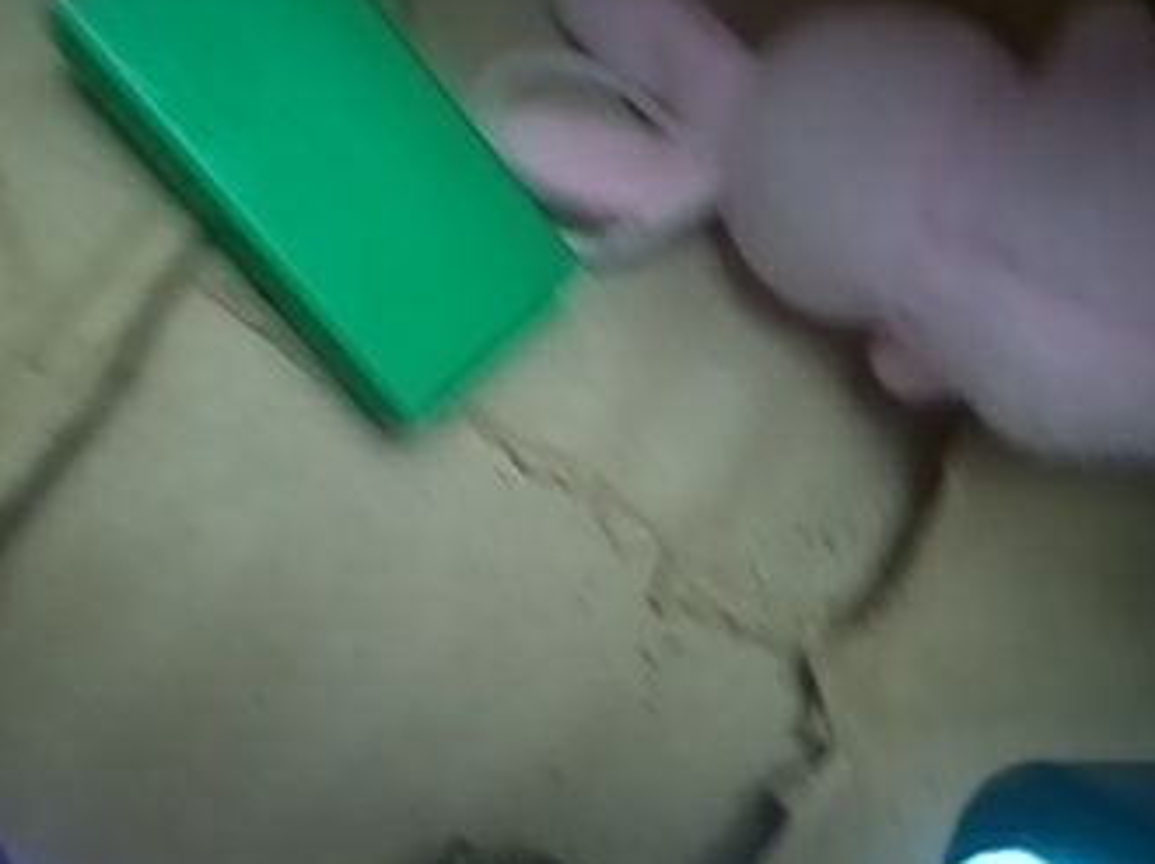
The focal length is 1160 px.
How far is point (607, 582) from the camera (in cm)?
15.5
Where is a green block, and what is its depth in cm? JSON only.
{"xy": [218, 26], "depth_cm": 13.5}
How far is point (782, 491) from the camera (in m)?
0.16
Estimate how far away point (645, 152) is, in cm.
14.9
